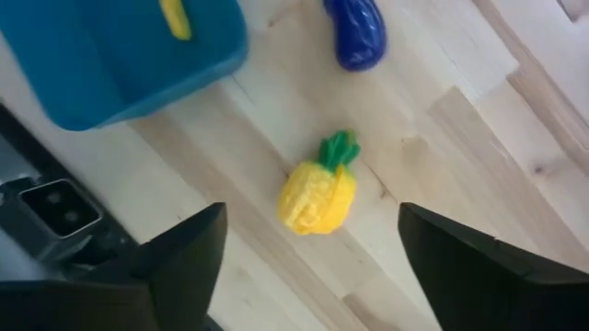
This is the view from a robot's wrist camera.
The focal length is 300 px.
pixel (50, 215) or pixel (363, 256) farther away: pixel (363, 256)
camera range to pixel (45, 63) (cm): 17.7
pixel (197, 113) camera range (cm): 23.3
depth reading for pixel (464, 28) (cm): 21.6
